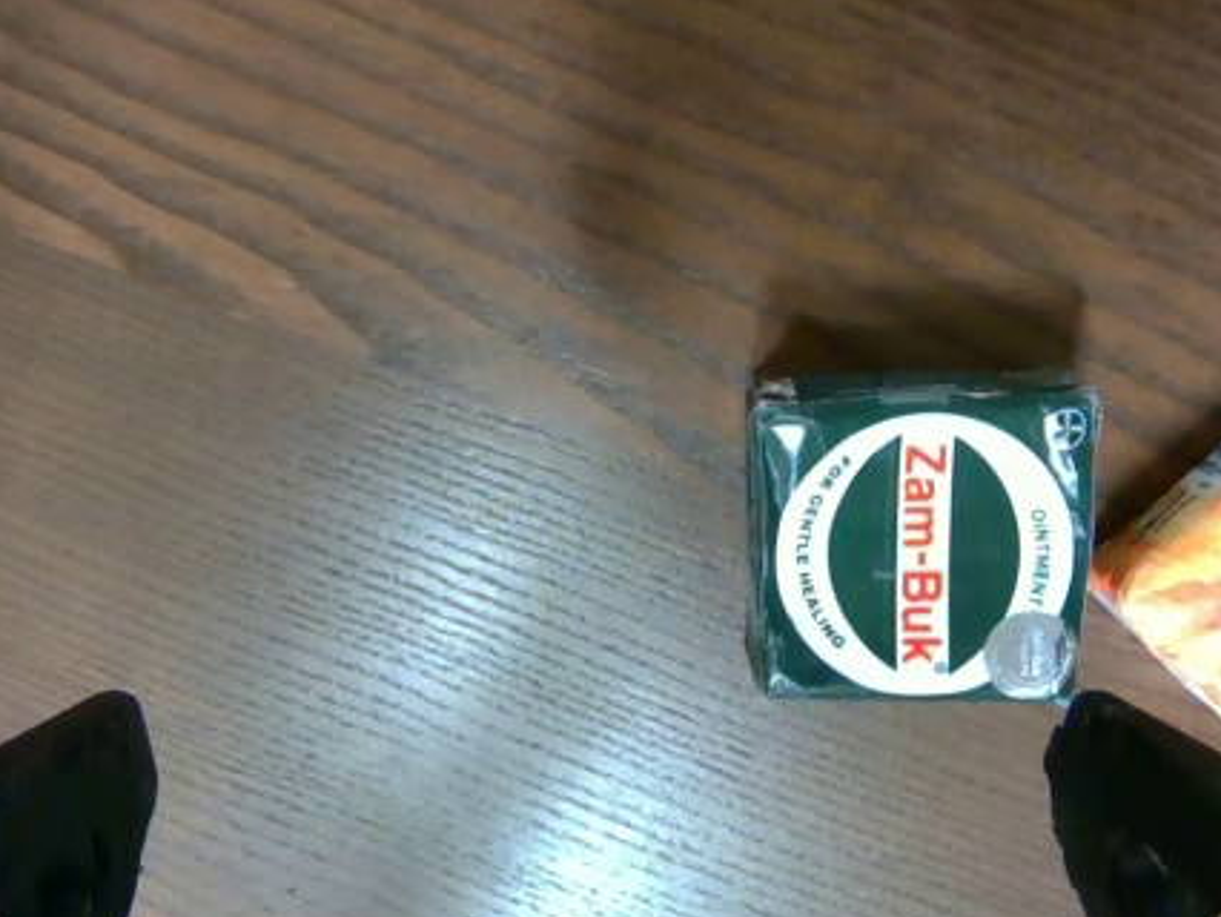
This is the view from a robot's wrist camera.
How wide should I open the fingers to get around the green Zam-Buk box? In centimeters, please. Reply in plain English.
The width across the green Zam-Buk box works out to 6.2 centimetres.
